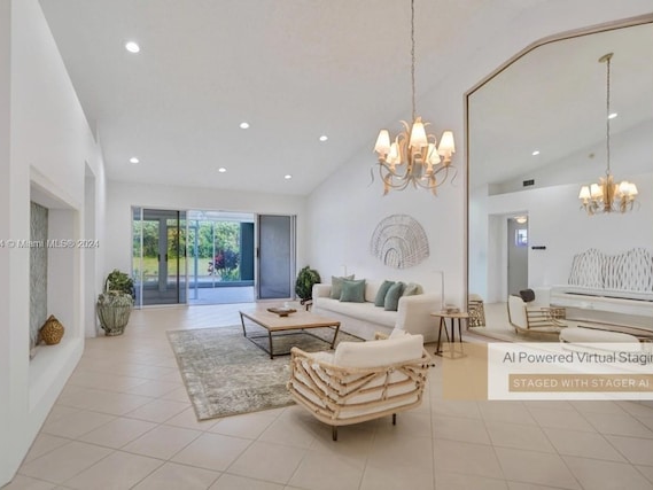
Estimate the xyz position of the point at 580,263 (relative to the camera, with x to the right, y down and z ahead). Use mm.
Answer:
(2651, 192, 3920)

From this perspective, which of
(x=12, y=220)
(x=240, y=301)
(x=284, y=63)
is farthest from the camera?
(x=240, y=301)

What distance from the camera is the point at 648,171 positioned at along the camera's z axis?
3.32 meters

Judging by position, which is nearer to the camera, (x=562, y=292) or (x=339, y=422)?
(x=339, y=422)

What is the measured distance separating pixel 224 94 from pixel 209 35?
1.14m

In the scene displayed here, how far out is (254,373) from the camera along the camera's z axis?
3.94m

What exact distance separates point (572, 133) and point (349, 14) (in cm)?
268

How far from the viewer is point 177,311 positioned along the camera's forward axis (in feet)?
25.6

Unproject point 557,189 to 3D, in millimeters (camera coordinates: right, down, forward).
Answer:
(2553, -610, 4146)

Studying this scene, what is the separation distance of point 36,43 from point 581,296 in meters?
5.29

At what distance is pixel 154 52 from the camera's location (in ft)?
14.0

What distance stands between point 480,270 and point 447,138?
192 centimetres

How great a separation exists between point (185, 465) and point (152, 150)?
5812 millimetres

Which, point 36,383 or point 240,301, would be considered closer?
point 36,383

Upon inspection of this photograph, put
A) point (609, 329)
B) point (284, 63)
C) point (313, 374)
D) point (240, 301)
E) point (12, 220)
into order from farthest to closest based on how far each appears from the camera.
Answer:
point (240, 301) → point (284, 63) → point (609, 329) → point (313, 374) → point (12, 220)

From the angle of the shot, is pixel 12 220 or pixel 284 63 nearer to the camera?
pixel 12 220

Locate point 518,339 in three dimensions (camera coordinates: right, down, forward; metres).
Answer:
(2.26, 1.11, 4.41)

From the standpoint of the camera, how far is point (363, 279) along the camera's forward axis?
22.6 ft

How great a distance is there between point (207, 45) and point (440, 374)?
15.0 feet

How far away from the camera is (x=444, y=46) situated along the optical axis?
4628 mm

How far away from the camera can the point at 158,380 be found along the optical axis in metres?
3.73

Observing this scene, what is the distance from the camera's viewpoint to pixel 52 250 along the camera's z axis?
4080 millimetres

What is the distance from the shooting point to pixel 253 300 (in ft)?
31.2
